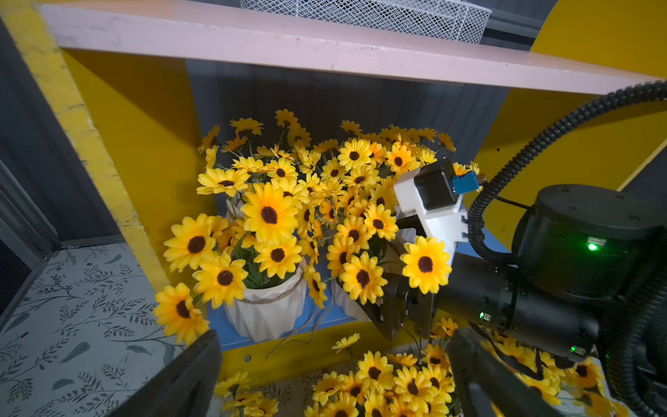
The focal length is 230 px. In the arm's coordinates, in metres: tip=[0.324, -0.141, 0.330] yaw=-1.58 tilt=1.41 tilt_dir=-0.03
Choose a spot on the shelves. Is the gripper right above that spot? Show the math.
Shelves: at (144, 137)
Where the gripper would land: below the image
Error right in the image ~ -0.126 m
Error up in the image ~ 0.100 m
Image right, in the arm's axes = (cos(yaw), sin(yaw)) = (cos(-1.58), sin(-1.58)) = (-0.009, -1.000)
Image up, in the arm's axes = (-sin(yaw), cos(yaw)) = (1.000, -0.009)
Move = error right * image right + error up * image up = -0.126 * (-0.009, -1.000) + 0.100 * (1.000, -0.009) = (0.101, 0.125) m
Goal = tip + move = (0.324, -0.141) + (0.101, 0.125) = (0.425, -0.016) m
Distance to move = sqrt(0.101**2 + 0.125**2) = 0.161 m
Lined up (within 0.02 m)? 0.161 >= 0.02, so no
